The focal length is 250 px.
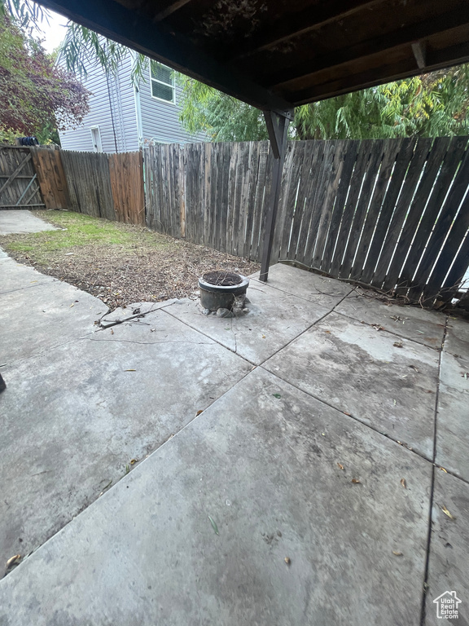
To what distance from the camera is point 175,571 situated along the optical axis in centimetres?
94

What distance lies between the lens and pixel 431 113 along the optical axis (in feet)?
19.7

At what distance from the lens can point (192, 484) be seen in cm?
123

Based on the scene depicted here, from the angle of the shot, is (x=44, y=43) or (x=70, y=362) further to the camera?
(x=44, y=43)

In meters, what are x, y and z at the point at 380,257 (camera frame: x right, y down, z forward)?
(2.06, -0.77, 3.56)

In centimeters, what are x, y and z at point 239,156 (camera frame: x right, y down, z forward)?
(9, -264, 429)

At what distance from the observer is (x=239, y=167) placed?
4340 mm

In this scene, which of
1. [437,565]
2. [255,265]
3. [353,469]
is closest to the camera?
[437,565]

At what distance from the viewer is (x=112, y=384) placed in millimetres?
1787

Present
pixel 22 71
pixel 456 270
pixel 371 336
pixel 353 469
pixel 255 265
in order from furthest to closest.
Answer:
pixel 22 71
pixel 255 265
pixel 456 270
pixel 371 336
pixel 353 469

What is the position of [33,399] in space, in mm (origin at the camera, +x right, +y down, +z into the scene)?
(-1285, 555, 1620)

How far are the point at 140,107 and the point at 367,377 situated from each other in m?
10.7

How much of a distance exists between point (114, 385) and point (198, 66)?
8.32 ft

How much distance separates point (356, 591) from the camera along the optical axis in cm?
92

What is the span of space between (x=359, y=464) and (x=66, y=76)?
51.5ft

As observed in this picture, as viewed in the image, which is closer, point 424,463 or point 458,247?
point 424,463

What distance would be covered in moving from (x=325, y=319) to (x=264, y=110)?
2414 millimetres

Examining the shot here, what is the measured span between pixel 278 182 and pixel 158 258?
2.45 meters

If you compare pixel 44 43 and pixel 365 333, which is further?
pixel 44 43

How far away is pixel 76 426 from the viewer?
1.47 m

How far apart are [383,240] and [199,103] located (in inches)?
248

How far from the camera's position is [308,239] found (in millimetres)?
4156

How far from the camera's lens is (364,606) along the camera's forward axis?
0.89 meters
